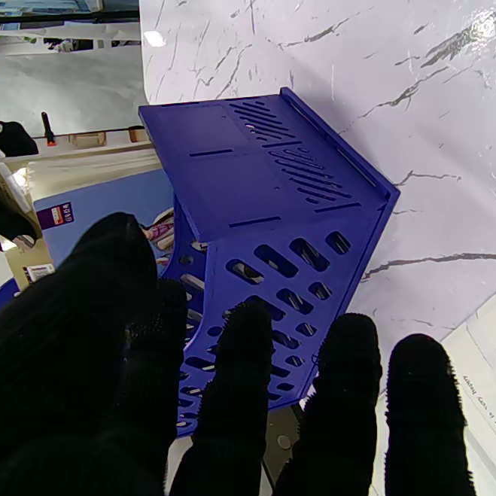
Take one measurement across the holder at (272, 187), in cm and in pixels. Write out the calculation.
Physical size ~ 28.6 cm
Opposite edges: (262, 95), (299, 397)
Size in the image = sqrt((299 - 262)**2 + (397 - 95)**2) = 304 px
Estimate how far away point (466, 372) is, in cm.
22.6
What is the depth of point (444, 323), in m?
0.236
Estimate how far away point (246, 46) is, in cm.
40.4
